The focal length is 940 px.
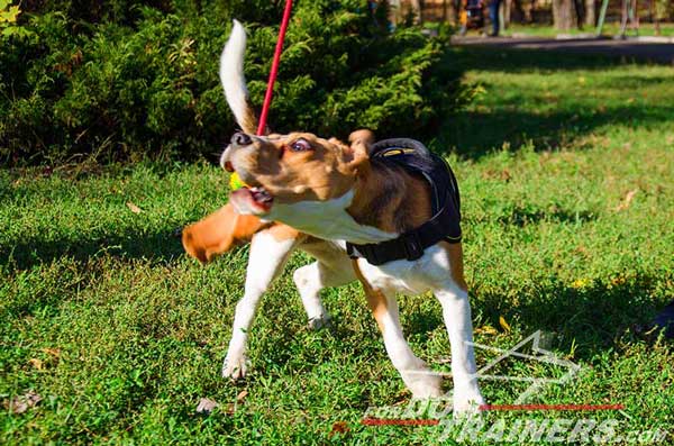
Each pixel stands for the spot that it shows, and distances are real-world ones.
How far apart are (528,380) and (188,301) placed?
1.97 m

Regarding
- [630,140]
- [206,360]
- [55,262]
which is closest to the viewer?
[206,360]

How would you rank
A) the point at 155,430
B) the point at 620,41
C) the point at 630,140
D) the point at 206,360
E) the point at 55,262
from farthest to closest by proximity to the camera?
1. the point at 620,41
2. the point at 630,140
3. the point at 55,262
4. the point at 206,360
5. the point at 155,430

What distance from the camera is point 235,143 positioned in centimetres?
325

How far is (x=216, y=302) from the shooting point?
546cm

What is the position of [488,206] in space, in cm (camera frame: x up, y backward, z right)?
(14, -772, 123)

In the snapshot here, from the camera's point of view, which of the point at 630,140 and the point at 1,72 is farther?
the point at 630,140

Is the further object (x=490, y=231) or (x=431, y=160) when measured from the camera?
(x=490, y=231)

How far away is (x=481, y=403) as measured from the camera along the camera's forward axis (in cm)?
421

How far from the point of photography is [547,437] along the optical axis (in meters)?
4.07

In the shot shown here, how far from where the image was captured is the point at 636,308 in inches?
221

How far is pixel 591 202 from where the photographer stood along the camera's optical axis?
8156 millimetres

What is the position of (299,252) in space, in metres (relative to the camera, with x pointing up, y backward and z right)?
(-0.20, -6.36, -0.25)

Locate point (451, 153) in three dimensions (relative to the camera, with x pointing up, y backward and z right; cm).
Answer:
(73, -995, 120)

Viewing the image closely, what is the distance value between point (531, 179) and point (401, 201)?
5.35 m

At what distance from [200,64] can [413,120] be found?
2372 millimetres

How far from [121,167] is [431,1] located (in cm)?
4545

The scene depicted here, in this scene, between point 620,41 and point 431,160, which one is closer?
point 431,160

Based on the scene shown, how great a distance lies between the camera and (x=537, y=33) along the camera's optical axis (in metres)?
39.3

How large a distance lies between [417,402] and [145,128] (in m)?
5.04

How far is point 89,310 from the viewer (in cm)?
511

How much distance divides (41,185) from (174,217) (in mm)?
1310

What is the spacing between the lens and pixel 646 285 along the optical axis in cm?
609
